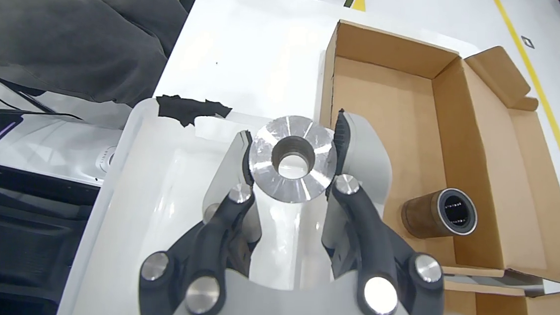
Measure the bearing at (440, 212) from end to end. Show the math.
Real size ≈ 8.6 cm
Endpoints: (401, 216), (475, 210)
Size in the image = √((475 − 401)² + (216 − 210)²) = 74 px
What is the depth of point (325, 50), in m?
0.414
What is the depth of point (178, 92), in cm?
32.9
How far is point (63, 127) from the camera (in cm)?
49.8
